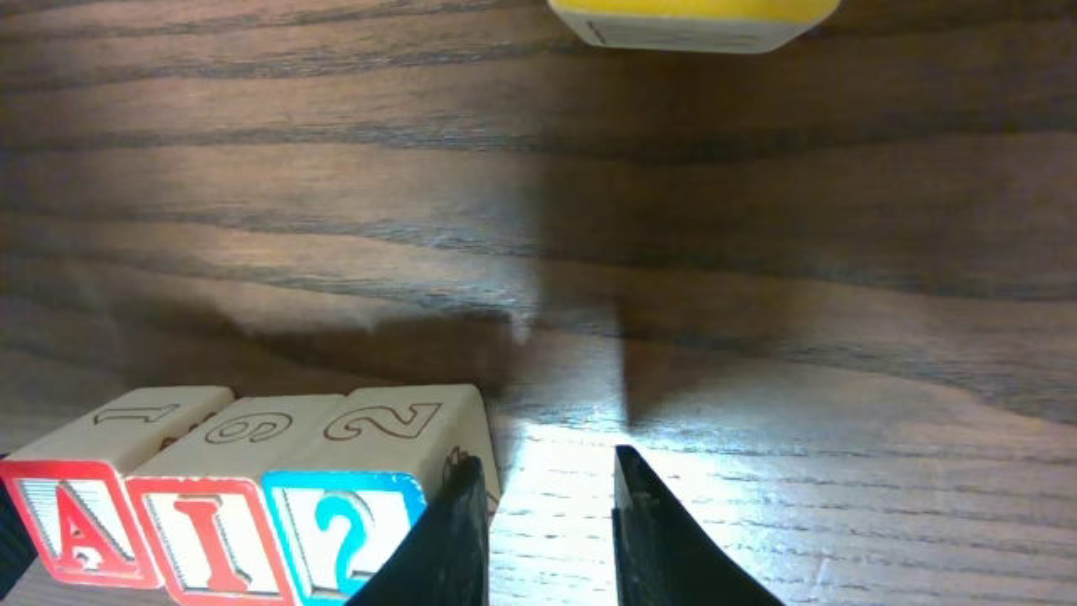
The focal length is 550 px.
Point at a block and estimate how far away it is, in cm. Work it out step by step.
Pixel: (349, 490)
Opposite edges: (281, 538), (484, 415)
Apparent size = √((484 − 281)² + (538 − 415)²) = 237 px
Real size ≈ 4.1 cm
Distance from the camera = focal length × real size / apparent size = 550 × 4.1 / 237 = 9.5 cm
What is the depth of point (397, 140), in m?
0.10
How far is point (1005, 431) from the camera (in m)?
0.09
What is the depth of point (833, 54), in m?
0.08
